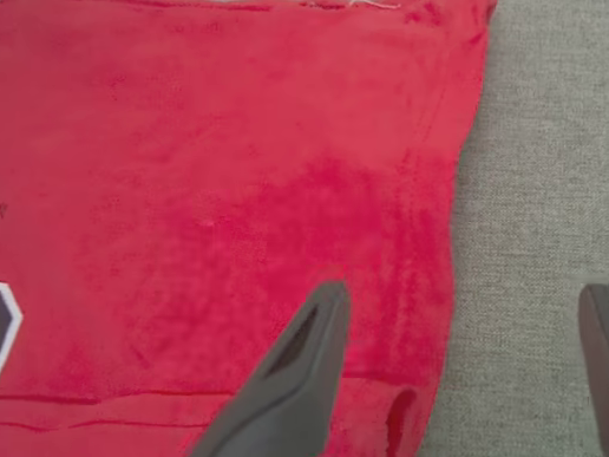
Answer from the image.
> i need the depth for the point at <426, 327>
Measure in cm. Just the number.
16.1
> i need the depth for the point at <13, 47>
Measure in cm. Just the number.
28.7
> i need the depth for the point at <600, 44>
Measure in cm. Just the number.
20.3
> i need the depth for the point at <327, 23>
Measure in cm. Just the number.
23.4
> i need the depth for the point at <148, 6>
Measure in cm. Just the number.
27.3
